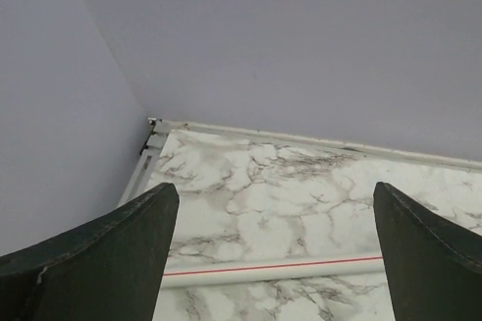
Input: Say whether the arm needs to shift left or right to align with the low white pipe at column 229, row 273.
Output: Left
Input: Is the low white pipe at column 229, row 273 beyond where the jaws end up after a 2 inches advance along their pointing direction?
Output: Yes
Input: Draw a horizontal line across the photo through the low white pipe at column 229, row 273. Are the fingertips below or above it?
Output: Above
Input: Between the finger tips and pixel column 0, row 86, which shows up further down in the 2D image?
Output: The finger tips
